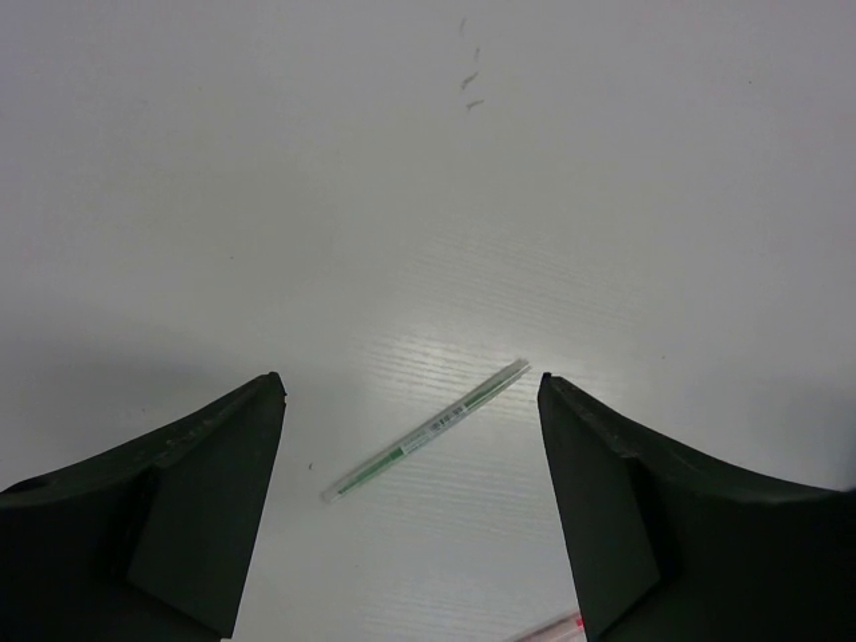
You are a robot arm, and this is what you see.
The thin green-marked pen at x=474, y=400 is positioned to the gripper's right.
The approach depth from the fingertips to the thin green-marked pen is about ten centimetres.
